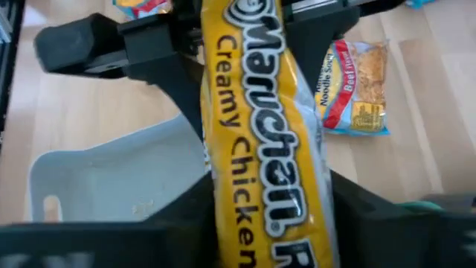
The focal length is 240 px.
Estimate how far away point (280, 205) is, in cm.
6.5
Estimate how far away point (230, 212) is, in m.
0.067
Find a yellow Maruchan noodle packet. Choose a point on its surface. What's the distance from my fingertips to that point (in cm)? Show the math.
Where the fingertips would meet: at (262, 175), depth ≈ 10.9 cm
Yellow Maruchan noodle packet: at (277, 231), depth ≈ 6.5 cm
Forward = object depth - fingertip depth = 6.5 - 10.9 = -4.4 cm
Right of the fingertips ≈ 0.0 cm
Down from the fingertips ≈ 0.7 cm
Total distance = √(forward² + right² + down²) = √((-4.4)² + 0.0² + 0.7²) = 4.5 cm
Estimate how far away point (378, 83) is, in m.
0.281
